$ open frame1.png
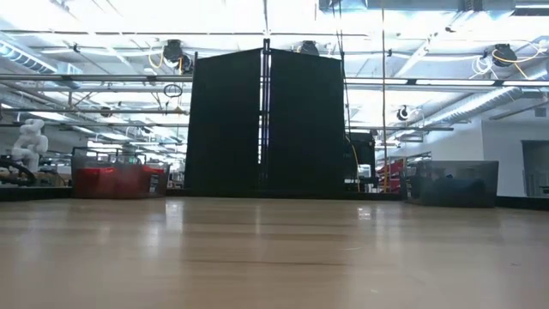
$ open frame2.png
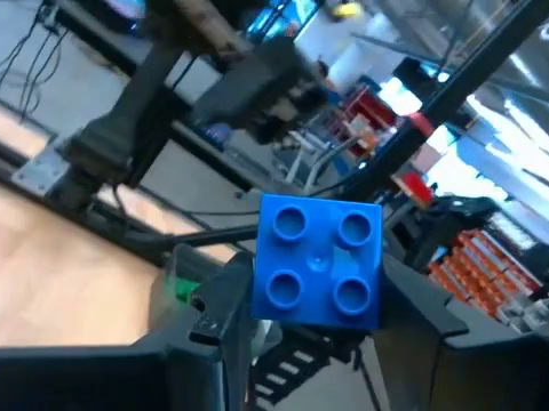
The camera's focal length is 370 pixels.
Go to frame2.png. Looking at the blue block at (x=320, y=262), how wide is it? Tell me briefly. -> I'd estimate 3.1 centimetres.
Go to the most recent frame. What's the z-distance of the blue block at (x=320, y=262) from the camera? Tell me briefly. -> The camera is 9.2 centimetres from the blue block at (x=320, y=262).
